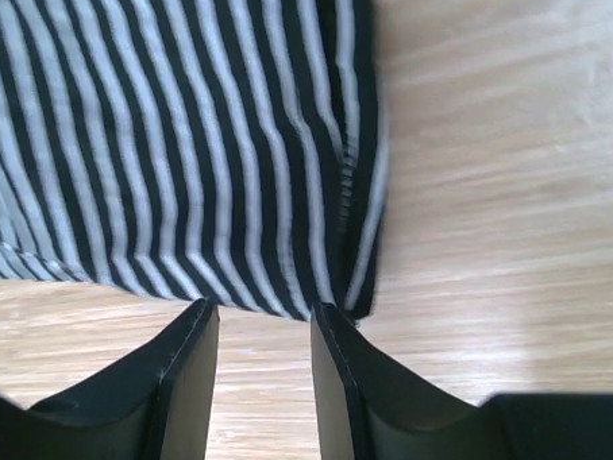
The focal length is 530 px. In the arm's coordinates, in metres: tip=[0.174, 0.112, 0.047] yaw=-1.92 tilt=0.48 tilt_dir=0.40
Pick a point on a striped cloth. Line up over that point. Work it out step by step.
Striped cloth: pixel (131, 105)
Spot straight below the gripper: (296, 251)
Gap right in the image ≈ -0.058 m
Gap up in the image ≈ 0.044 m
Image right, in the arm's axes = (cos(yaw), sin(yaw)) = (cos(-1.92), sin(-1.92)) = (-0.342, -0.940)
Image up, in the arm's axes = (-sin(yaw), cos(yaw)) = (0.940, -0.342)
Move = gap right × image right + gap up × image up = -0.058 × (-0.342, -0.940) + 0.044 × (0.940, -0.342) = (0.061, 0.039) m
Target = tip + move = (0.174, 0.112) + (0.061, 0.039) = (0.235, 0.151) m
Length of the move = √(0.061² + 0.039²) = 0.072 m
Lined up before the move (within 0.02 m)? 0.072 ≥ 0.02, so no
